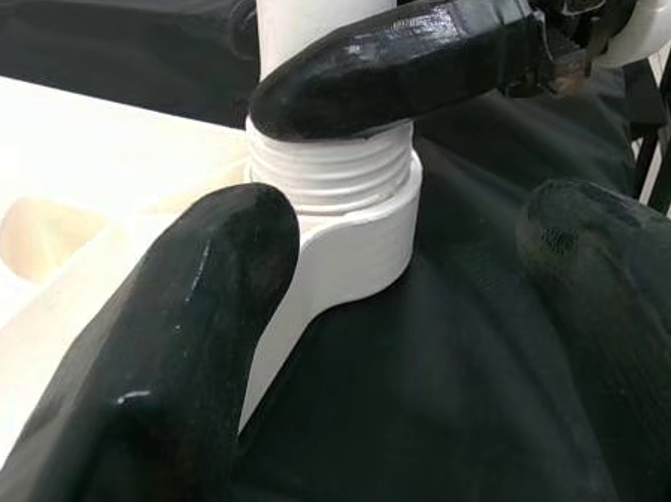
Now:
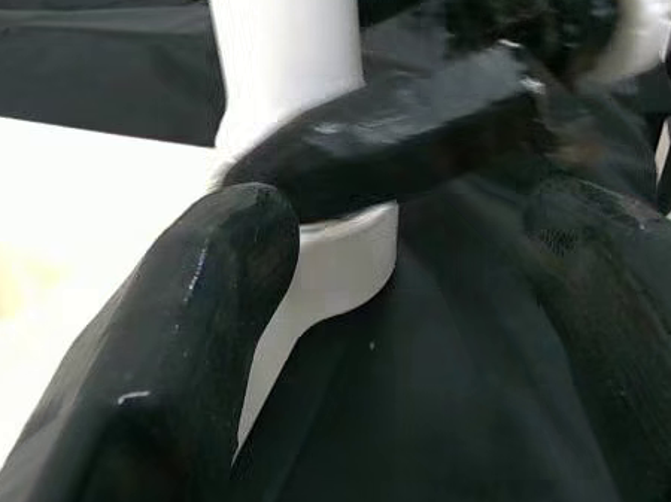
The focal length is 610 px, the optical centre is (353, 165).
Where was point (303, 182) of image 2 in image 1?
moved
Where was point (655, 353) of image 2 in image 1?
on the gripper
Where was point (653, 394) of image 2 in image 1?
on the gripper
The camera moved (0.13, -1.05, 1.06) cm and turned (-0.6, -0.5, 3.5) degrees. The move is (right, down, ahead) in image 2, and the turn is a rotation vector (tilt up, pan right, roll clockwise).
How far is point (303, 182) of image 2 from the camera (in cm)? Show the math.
In image 1: it moved, so can't triangulate
Depth by eye ≈ 10.7 cm
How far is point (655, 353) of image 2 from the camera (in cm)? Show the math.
In image 1: it moves with the camera, so can't triangulate
Depth by eye ≈ 6.2 cm
